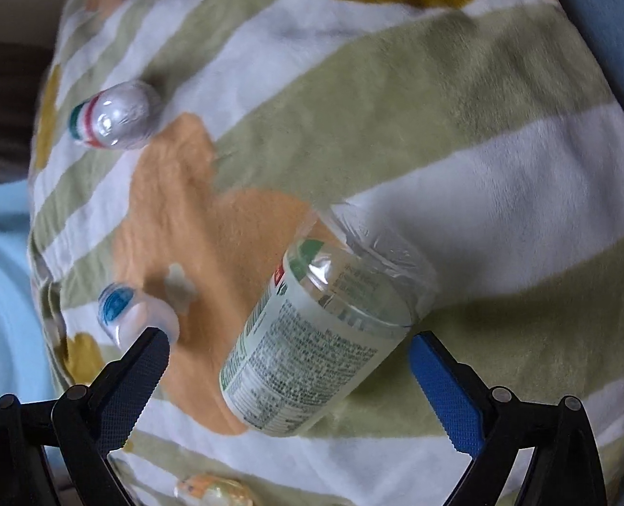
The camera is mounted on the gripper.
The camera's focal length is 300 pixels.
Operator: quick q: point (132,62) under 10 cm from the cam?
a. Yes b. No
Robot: b
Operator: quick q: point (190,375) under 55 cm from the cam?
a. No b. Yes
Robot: b
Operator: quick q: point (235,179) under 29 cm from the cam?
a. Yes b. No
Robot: a
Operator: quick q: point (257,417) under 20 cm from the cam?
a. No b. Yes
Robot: b
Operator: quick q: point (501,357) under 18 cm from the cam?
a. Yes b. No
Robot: a
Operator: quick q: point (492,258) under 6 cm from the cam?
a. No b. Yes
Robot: a
